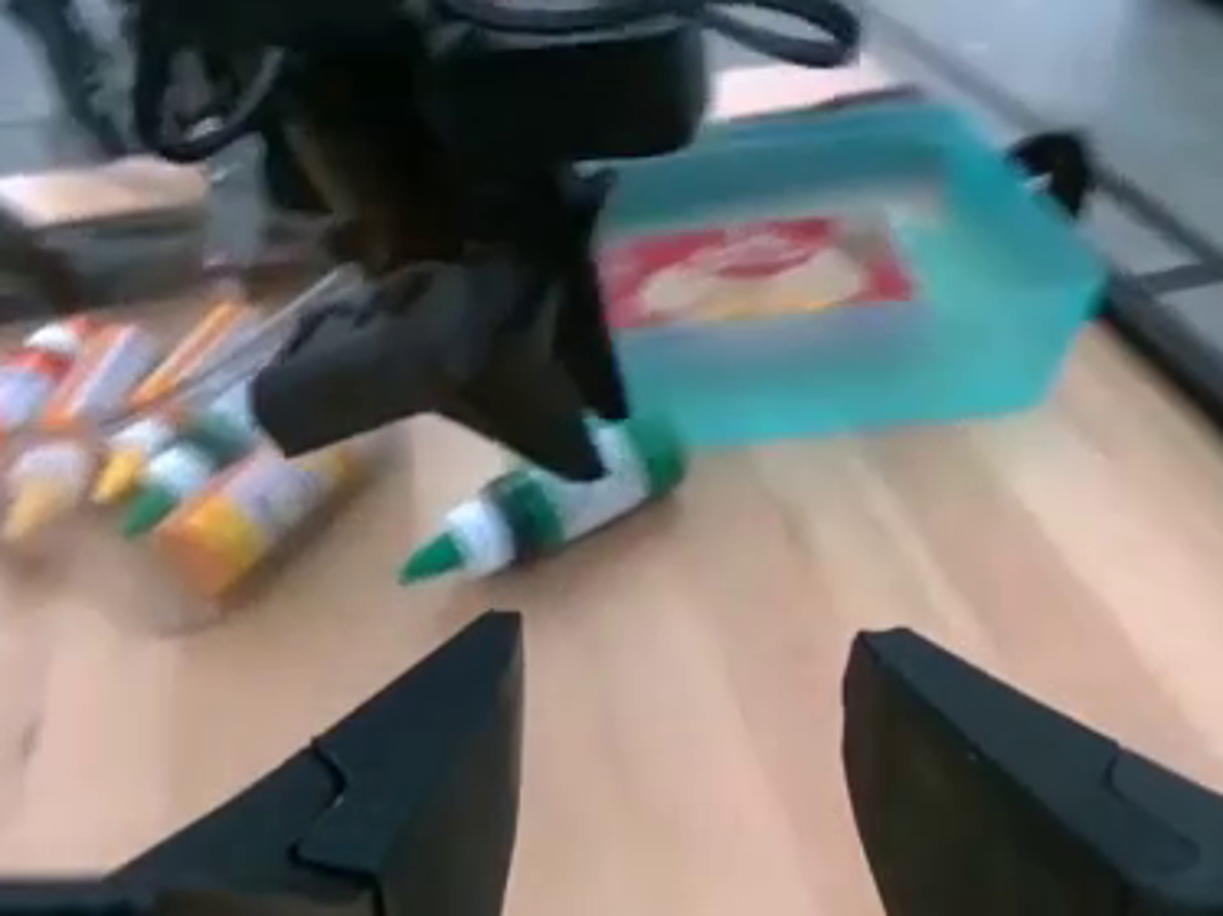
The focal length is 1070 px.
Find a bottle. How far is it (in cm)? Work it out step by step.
Location: (537, 511)
Edges: (398, 577), (679, 436)
Apparent size = √((679 − 398)² + (577 − 436)²) = 314 px
Physical size ≈ 12.2 cm
Depth = focal length × physical size ÷ apparent size = 1070 × 12.2 ÷ 314 = 41.6 cm
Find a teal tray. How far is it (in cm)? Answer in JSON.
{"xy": [943, 358], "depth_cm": 44.0}
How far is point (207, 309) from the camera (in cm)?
56.7
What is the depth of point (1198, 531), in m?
0.410
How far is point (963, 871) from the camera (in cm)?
7.9
